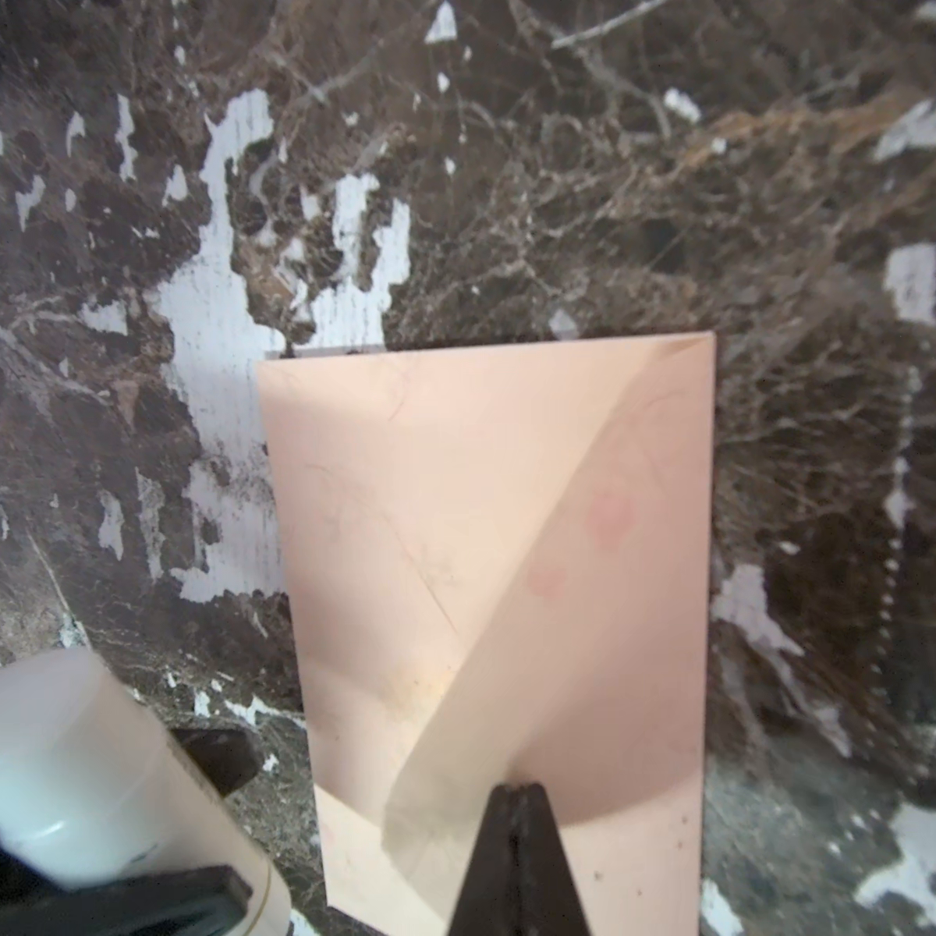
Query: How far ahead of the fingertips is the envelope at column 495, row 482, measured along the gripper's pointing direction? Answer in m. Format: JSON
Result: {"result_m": 0.039}
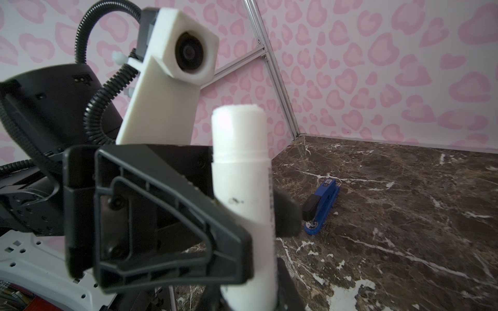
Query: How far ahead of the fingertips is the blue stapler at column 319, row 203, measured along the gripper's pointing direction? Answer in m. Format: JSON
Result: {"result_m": 0.256}
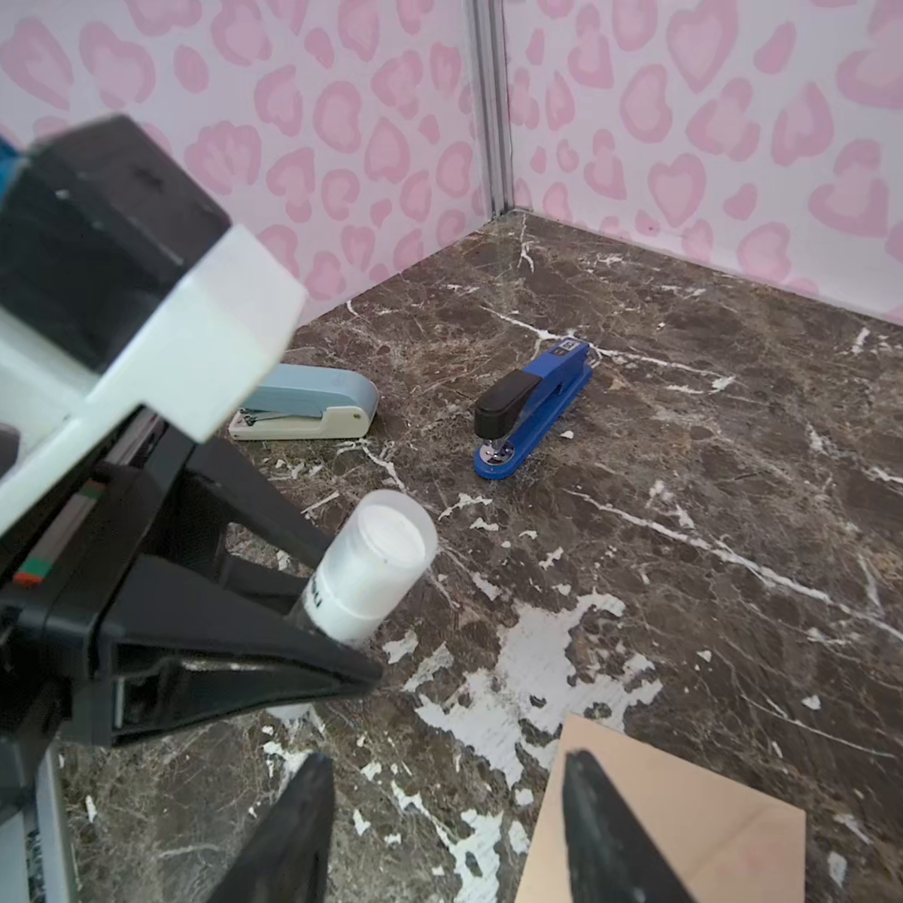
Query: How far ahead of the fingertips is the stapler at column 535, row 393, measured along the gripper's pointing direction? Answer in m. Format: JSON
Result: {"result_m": 0.321}
